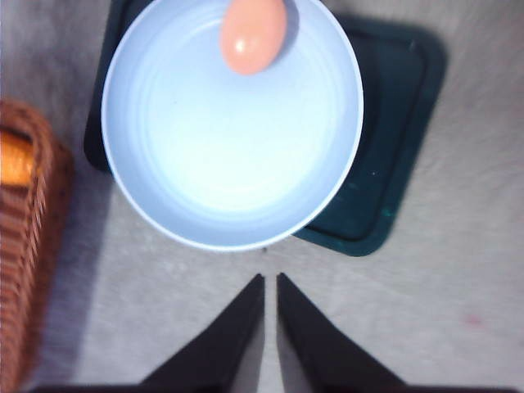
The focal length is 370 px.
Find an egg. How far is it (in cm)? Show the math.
Position in the image: (254, 24)
Endpoints: (220, 37), (284, 37)
Apparent span = 284 - 220 = 64 px
Physical span: about 4.5 cm
Depth = focal length * physical span / apparent span = 370 * 4.5 / 64 = 26.0 cm
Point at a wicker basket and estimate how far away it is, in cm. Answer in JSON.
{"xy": [33, 210], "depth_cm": 28.0}
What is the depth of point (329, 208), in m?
0.29
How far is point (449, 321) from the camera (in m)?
0.28
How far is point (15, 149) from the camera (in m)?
0.30
